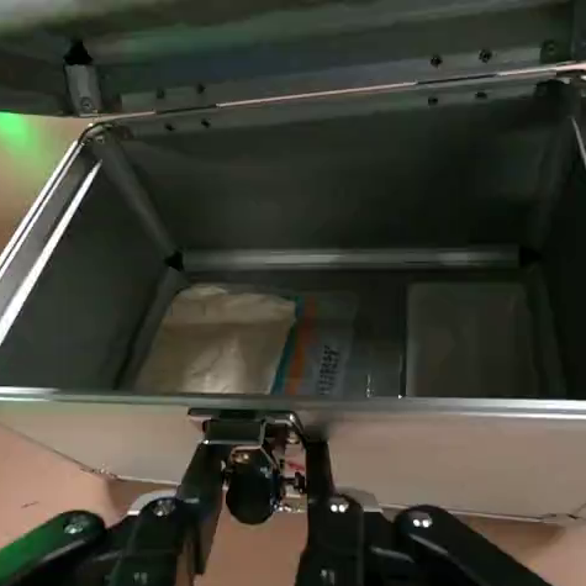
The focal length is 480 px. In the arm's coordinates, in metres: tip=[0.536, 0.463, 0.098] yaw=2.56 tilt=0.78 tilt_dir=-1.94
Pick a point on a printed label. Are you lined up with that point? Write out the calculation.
Printed label: at (328, 368)
Spot straight below the gripper: (265, 465)
Error right in the picture ≈ 0.011 m
Error up in the picture ≈ 0.083 m
Picture right, in the arm's axes = (cos(yaw), sin(yaw)) = (cos(2.56), sin(2.56)) = (-0.836, 0.549)
Picture up, in the arm's axes = (-sin(yaw), cos(yaw)) = (-0.549, -0.836)
Move = error right × picture right + error up × picture up = 0.011 × (-0.836, 0.549) + 0.083 × (-0.549, -0.836) = (-0.055, -0.063) m
Goal = tip + move = (0.536, 0.463) + (-0.055, -0.063) = (0.481, 0.400) m
Length of the move = √((-0.055)² + (-0.063)²) = 0.084 m
Lined up (within 0.02 m)? 0.084 ≥ 0.02, so no
